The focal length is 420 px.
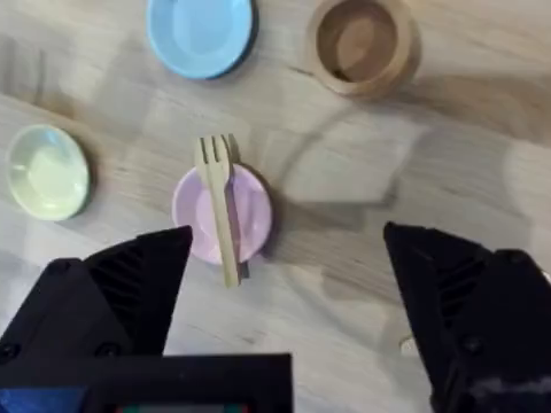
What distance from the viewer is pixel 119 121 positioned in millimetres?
335

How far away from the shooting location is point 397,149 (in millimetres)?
284

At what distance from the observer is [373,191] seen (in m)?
0.293

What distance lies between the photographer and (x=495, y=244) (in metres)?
0.279

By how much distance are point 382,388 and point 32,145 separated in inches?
13.49

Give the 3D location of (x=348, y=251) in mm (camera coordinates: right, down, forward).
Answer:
(53, 33, 306)

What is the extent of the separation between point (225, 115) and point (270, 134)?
3.7 centimetres

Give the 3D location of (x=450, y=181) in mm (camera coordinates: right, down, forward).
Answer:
(117, -17, 279)

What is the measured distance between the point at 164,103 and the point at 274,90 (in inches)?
3.46

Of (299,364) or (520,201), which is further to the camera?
(299,364)

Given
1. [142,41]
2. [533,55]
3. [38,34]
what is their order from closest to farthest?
1. [533,55]
2. [142,41]
3. [38,34]

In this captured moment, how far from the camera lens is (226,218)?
30.8 cm

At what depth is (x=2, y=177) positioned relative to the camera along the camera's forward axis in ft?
1.230

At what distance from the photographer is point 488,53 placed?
258 mm

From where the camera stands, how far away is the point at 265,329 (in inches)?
13.21

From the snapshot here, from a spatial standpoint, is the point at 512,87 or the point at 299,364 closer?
the point at 512,87

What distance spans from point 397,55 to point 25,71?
30.1 cm
